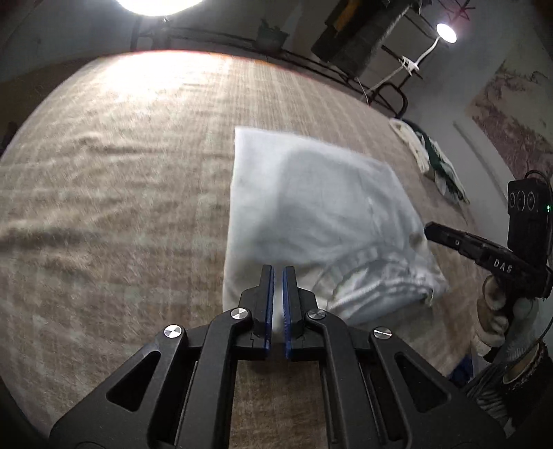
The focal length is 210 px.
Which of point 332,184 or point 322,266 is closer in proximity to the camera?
point 322,266

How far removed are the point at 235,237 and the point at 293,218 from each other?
1.82 inches

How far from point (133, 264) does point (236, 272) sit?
76 millimetres

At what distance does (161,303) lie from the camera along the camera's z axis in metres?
0.12

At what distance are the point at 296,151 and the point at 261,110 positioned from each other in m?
0.12

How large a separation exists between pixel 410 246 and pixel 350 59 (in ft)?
2.81

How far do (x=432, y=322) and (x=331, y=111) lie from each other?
0.39m

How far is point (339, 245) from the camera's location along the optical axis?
0.556 ft

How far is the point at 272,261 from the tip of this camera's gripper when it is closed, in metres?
0.02

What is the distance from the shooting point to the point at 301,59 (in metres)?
0.94

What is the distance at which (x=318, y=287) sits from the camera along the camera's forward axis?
14.8 cm

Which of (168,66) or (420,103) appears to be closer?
(168,66)

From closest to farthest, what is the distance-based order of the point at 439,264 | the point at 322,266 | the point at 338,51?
1. the point at 322,266
2. the point at 439,264
3. the point at 338,51

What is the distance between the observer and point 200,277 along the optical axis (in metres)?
0.14

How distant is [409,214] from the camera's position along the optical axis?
0.775 feet

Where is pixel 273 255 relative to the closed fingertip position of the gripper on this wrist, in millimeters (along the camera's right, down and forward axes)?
(-2, -9, 17)

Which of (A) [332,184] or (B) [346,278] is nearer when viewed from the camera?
(B) [346,278]

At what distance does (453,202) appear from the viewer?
44.6cm

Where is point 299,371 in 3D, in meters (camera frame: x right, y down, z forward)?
(0.016, 0.112, 0.126)

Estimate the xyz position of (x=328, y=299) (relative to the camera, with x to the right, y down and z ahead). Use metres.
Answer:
(0.038, 0.060, 0.147)

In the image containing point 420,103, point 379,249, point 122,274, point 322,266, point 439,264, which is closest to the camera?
point 122,274

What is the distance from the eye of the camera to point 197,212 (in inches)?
6.41

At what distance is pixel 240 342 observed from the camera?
6.9 cm

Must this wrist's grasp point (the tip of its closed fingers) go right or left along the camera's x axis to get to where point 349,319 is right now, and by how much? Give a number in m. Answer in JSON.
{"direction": "right", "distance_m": 0.057}

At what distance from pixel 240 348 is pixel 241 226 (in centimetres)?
9.4

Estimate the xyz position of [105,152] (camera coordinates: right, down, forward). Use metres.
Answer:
(-0.175, -0.067, 0.156)

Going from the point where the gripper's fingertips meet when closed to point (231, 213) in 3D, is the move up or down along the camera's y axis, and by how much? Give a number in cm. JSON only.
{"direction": "up", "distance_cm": 3.8}
